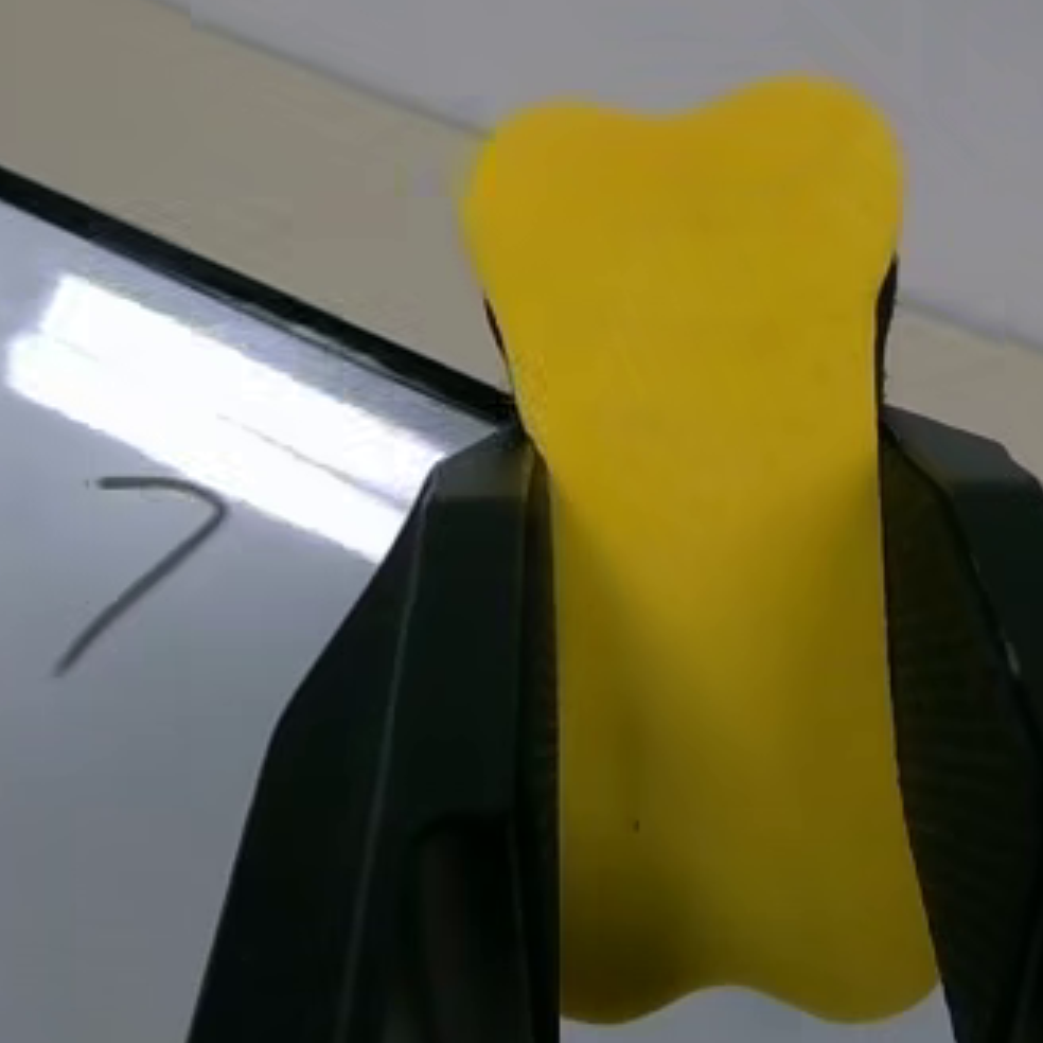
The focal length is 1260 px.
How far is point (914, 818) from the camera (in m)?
0.08
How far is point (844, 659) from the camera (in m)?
0.09
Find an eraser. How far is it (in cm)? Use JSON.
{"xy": [713, 570], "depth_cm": 9.1}
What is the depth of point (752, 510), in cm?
9.2
